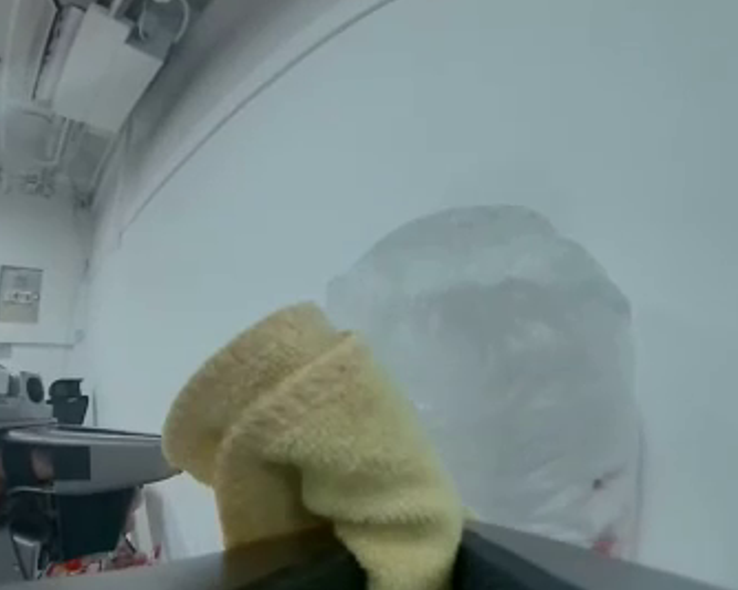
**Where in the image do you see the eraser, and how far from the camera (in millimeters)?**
No eraser visible

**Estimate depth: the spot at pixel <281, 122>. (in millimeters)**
884

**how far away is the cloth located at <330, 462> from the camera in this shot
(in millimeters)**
76

